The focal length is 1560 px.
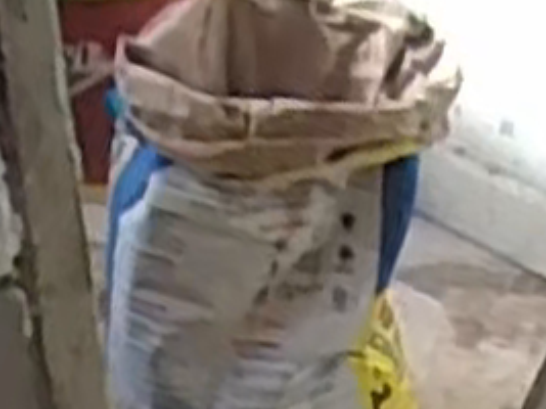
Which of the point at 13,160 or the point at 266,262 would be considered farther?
the point at 266,262

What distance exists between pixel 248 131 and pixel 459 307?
0.603 meters

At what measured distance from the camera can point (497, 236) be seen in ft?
5.876

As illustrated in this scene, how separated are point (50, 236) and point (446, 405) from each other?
1.921 ft

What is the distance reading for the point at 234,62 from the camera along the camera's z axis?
130.5cm

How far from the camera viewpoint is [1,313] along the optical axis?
3.211 feet

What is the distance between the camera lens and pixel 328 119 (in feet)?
3.622

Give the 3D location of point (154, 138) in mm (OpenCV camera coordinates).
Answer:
(-91, -51, 1211)

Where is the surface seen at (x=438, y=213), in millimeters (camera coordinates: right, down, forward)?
(194, 11, 1817)

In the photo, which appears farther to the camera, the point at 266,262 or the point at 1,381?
the point at 266,262

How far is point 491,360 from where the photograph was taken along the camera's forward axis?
1487 mm

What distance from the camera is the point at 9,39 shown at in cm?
92.9

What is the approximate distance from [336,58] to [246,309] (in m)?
0.220

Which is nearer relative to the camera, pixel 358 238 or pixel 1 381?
pixel 1 381

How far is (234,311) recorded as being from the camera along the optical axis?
1.245m

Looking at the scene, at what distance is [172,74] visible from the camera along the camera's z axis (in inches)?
47.09

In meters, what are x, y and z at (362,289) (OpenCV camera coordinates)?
(0.073, 0.069, 1.259)

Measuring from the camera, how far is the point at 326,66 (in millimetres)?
1297

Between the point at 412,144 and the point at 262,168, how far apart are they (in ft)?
0.371

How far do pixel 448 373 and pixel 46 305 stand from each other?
2.008 ft

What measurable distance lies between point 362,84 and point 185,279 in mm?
217
